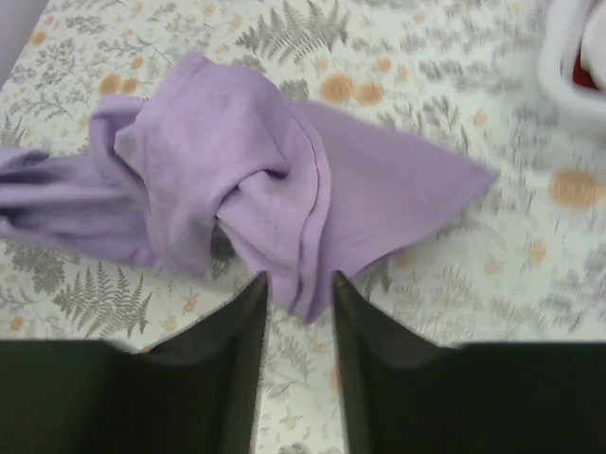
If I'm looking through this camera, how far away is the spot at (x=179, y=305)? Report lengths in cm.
42.7

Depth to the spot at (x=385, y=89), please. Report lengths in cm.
41.3

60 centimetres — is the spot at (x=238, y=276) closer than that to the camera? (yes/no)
yes

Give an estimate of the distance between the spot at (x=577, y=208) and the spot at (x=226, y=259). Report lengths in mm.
347

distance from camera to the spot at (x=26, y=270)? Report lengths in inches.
20.3

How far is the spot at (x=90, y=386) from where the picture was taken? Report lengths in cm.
3.2

